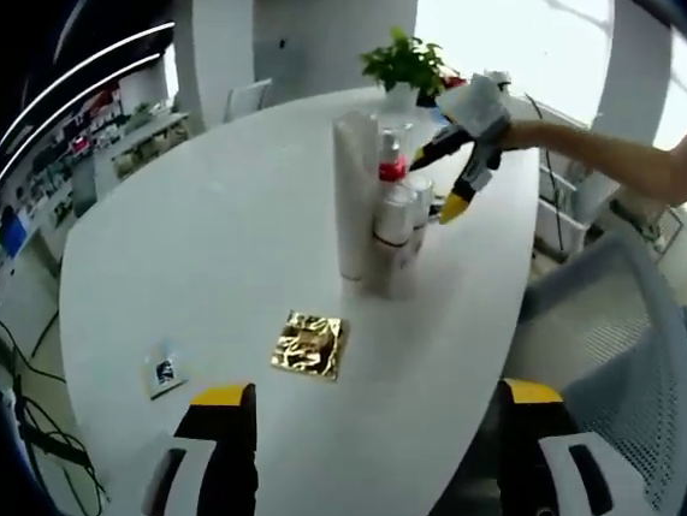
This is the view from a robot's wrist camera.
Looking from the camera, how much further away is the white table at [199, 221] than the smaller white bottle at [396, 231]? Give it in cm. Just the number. 19.1
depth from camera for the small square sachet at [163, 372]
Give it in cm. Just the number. 20.7
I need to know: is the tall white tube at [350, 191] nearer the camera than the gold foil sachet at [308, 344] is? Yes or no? Yes.
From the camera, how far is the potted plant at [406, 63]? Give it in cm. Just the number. 77.0
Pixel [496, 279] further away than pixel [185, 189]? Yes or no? No.
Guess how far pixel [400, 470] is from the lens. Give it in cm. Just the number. 14.7
